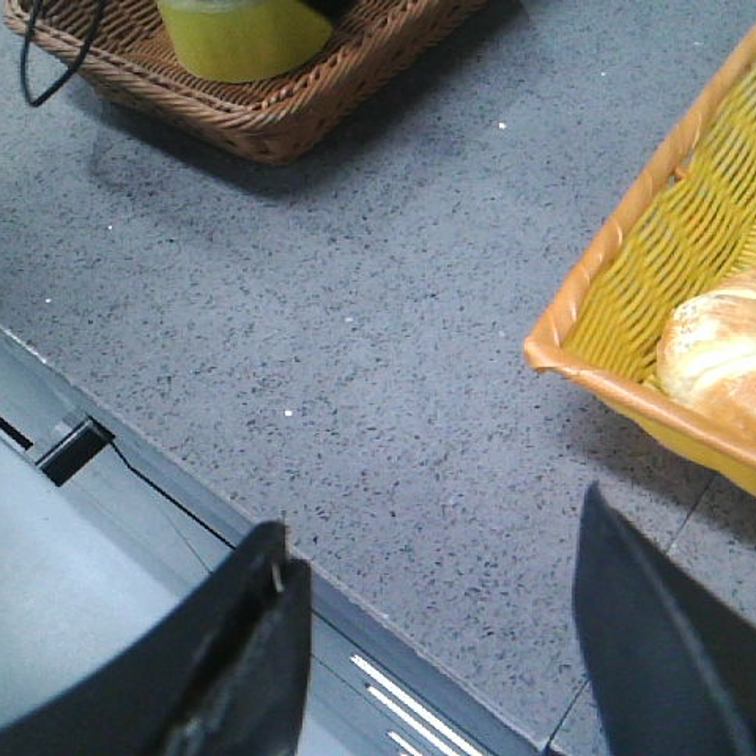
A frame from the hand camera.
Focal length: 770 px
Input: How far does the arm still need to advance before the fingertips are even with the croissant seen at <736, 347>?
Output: About 18.5 cm
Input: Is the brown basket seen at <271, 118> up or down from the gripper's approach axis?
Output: Up
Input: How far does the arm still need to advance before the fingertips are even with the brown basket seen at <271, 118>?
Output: About 32.8 cm
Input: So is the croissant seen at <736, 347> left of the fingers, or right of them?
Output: Right
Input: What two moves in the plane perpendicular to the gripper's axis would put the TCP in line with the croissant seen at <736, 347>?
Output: 11.6 cm right, 3.0 cm down
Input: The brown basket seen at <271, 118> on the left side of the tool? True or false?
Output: True
